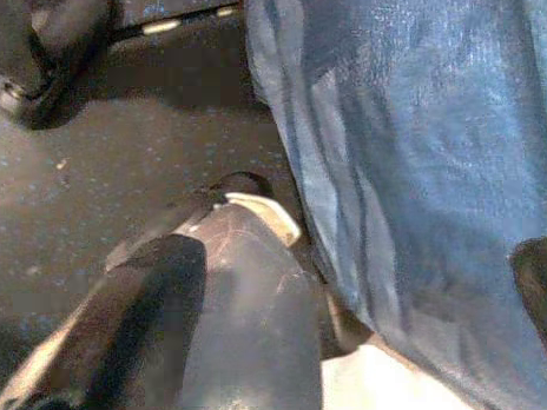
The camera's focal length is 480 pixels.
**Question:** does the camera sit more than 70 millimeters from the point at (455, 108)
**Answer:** Yes

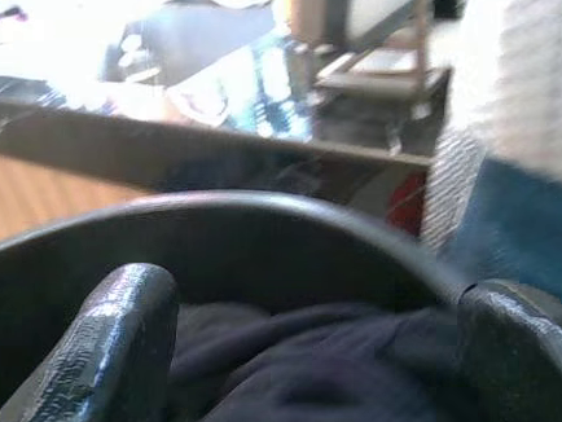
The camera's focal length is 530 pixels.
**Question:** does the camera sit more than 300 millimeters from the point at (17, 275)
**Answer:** No

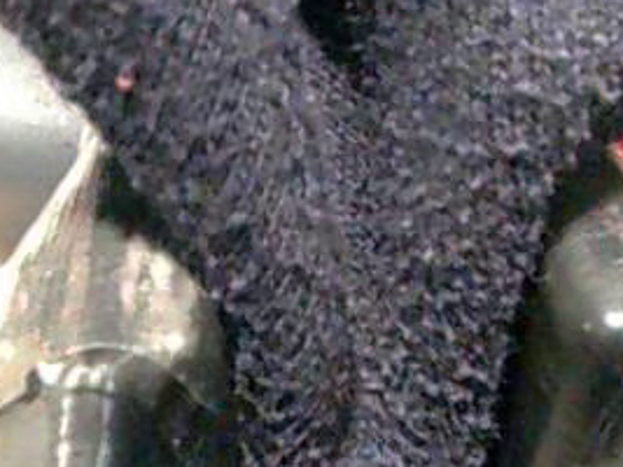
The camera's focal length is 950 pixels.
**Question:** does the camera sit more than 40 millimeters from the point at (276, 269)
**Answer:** Yes

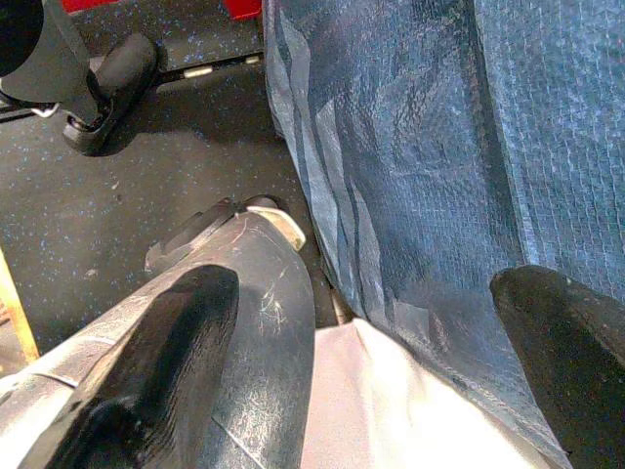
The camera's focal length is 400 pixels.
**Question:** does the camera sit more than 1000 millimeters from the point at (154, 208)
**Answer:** No

